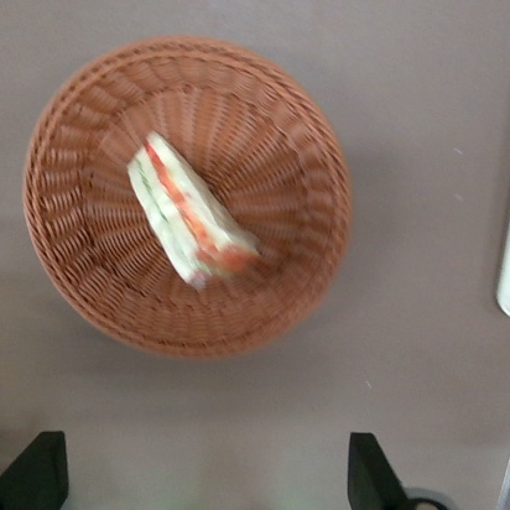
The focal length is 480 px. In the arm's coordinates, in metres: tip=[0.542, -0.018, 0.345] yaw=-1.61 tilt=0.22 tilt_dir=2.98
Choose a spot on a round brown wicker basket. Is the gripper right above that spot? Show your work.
Round brown wicker basket: at (232, 112)
Where the gripper would land: (237, 244)
Error right in the image: about -0.009 m
Error up in the image: about 0.093 m
Image right, in the arm's axes = (cos(yaw), sin(yaw)) = (cos(-1.61), sin(-1.61)) = (-0.039, -0.999)
Image up, in the arm's axes = (-sin(yaw), cos(yaw)) = (0.999, -0.039)
Move = error right * image right + error up * image up = -0.009 * (-0.039, -0.999) + 0.093 * (0.999, -0.039) = (0.093, 0.005) m
Target = tip + move = (0.542, -0.018) + (0.093, 0.005) = (0.635, -0.013) m
Length of the move = sqrt(0.093^2 + 0.005^2) = 0.093 m
Lined up (within 0.02 m)? 0.093 >= 0.02, so no
